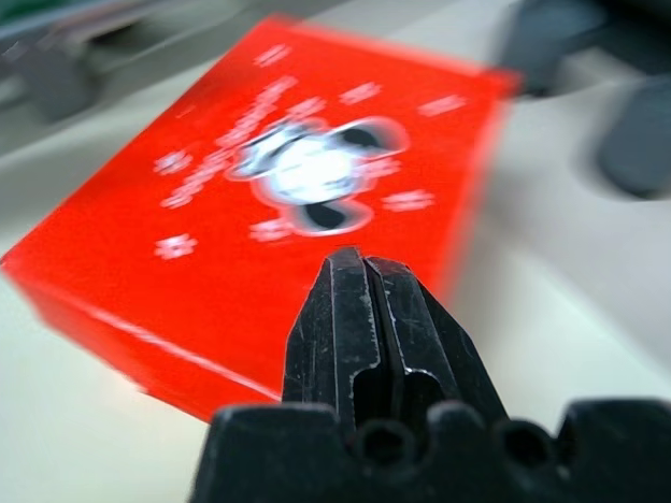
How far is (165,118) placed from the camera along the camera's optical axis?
0.221 metres

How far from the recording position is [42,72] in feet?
1.042

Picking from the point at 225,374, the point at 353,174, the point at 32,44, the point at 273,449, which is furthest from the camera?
the point at 32,44

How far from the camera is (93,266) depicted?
16.5cm

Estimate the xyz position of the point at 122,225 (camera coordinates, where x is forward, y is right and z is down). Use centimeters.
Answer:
(17.8, -9.0, -1.1)

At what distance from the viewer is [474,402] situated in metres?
0.060

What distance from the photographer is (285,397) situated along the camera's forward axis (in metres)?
0.065

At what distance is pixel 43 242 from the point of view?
6.75 inches

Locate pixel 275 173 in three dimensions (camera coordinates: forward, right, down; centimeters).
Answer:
(19.5, -2.8, -3.6)

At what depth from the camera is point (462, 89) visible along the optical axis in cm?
23.0

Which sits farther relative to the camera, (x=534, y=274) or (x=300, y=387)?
(x=534, y=274)

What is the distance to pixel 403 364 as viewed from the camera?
64mm

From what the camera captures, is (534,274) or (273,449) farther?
(534,274)

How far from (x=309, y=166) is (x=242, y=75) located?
0.286 ft

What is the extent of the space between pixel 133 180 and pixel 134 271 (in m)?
0.054

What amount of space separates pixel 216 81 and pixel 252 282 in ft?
0.461

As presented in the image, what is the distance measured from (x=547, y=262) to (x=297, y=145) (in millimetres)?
157

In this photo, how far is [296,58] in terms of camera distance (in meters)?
0.250

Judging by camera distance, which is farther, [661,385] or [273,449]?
[661,385]

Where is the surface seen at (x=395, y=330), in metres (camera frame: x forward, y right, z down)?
(0.070, 0.010, 0.013)

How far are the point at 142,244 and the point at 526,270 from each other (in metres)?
0.199

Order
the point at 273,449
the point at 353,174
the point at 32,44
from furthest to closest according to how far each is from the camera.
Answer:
the point at 32,44, the point at 353,174, the point at 273,449

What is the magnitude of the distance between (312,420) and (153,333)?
0.111 metres
